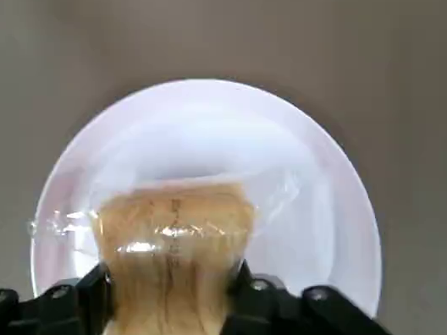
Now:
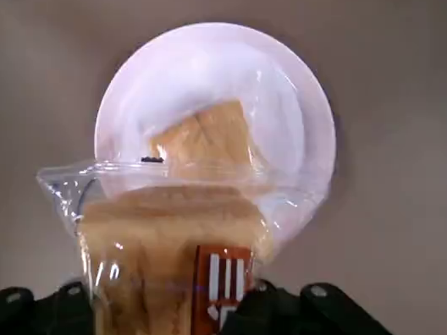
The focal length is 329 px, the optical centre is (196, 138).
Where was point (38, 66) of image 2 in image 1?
[26, 61]
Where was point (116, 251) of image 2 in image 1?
moved
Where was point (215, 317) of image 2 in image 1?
moved
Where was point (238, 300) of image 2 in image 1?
on the gripper
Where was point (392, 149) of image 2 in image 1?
out of view
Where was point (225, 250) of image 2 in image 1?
moved
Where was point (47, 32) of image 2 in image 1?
[54, 27]
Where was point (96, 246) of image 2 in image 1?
moved
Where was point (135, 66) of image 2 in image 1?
[141, 105]
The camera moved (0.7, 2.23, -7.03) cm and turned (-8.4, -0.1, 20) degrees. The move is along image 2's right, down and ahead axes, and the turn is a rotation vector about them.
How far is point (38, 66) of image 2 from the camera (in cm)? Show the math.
Match in image 1: (26, 61)
Lens distortion: small
With the camera's turn undone = (26, 61) rotated by (8.4, 0.1, -20) degrees = (-4, 75)
Shift in x = -4 − 38 = -42 px
Pixels from centre = -4 − 196 = -200 px
Depth = (focal length × move right − pixels from centre × move ahead) ÷ shift = (329 × 0.7 − (-200) × (-7.03)) ÷ (-42) = (230.3 − 1406) ÷ (-42) = -1175.7 ÷ (-42) = 28.0 cm
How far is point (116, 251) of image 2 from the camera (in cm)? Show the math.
Match in image 1: it moved, so can't triangulate
Depth by eye ≈ 12.2 cm
